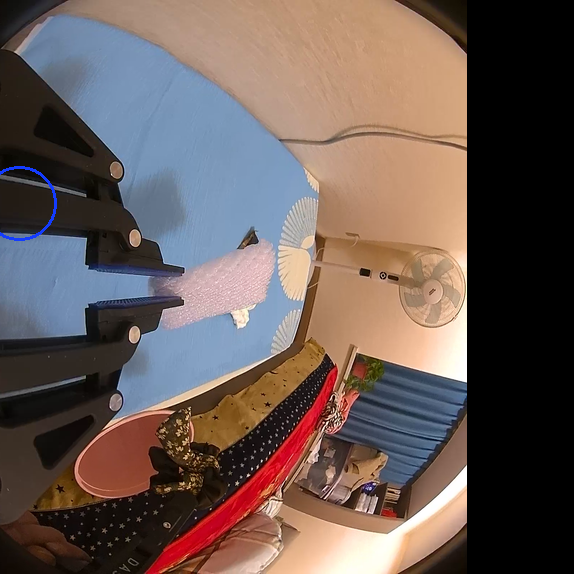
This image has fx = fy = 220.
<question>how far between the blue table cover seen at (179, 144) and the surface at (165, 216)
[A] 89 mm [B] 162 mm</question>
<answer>A</answer>
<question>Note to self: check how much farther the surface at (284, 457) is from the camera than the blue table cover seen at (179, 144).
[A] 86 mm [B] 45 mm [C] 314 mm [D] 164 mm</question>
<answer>C</answer>
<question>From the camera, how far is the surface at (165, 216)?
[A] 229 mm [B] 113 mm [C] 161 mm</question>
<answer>A</answer>
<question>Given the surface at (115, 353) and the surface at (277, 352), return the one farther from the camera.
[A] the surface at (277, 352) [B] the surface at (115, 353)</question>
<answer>A</answer>
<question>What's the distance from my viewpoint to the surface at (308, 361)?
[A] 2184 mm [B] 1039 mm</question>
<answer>B</answer>
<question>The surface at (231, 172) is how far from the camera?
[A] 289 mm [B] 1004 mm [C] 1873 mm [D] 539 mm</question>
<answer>A</answer>
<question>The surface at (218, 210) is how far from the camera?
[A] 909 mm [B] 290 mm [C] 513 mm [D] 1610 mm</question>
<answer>B</answer>
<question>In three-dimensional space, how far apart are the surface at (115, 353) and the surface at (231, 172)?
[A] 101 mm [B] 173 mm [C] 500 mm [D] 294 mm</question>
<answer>D</answer>
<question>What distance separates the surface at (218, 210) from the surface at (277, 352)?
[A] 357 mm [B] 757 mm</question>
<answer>A</answer>
